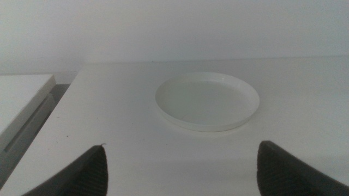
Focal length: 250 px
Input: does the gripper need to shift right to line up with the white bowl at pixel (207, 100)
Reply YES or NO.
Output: YES
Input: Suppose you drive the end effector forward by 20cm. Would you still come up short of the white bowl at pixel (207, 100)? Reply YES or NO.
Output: YES
